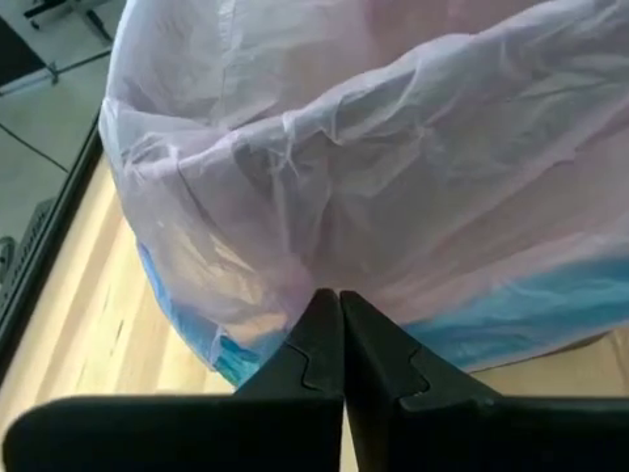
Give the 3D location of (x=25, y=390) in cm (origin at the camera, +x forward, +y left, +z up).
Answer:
(38.0, 26.7, -14.2)

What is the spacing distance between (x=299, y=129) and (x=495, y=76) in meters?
0.04

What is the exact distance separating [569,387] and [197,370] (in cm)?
25.2

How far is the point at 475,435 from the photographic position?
4.1 centimetres

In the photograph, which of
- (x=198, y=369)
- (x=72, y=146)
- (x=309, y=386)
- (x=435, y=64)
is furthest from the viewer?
(x=72, y=146)

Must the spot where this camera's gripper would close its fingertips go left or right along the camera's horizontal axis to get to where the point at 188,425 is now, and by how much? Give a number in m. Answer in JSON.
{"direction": "left", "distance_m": 0.018}

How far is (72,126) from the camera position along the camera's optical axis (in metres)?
2.49

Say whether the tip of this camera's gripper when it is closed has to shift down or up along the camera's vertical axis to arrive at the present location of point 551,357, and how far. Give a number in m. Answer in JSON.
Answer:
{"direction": "down", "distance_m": 0.051}

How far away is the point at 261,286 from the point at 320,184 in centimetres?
3.3

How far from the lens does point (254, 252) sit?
105 mm

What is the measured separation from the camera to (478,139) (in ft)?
0.31

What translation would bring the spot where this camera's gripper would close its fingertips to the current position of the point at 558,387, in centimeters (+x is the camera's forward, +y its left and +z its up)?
(12.9, -12.9, -6.5)

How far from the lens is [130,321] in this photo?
15.00 inches

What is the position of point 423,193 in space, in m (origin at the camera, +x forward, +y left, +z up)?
(0.100, -0.026, 0.010)

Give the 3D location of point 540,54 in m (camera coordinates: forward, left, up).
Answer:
(0.088, -0.046, 0.037)

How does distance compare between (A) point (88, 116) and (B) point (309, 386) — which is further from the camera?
(A) point (88, 116)

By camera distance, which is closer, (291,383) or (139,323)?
(291,383)

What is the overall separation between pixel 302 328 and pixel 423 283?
0.05 m

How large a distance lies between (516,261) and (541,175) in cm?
2.4

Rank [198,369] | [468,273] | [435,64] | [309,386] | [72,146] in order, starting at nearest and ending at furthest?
1. [309,386]
2. [435,64]
3. [468,273]
4. [198,369]
5. [72,146]

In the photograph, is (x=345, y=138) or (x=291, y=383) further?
(x=345, y=138)

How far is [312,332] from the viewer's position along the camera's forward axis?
8.0cm

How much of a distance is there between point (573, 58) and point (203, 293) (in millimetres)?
103

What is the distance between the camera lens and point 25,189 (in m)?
2.26

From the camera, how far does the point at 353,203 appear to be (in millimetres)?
99

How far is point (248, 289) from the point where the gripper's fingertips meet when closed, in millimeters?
26

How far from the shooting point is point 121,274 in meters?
0.42
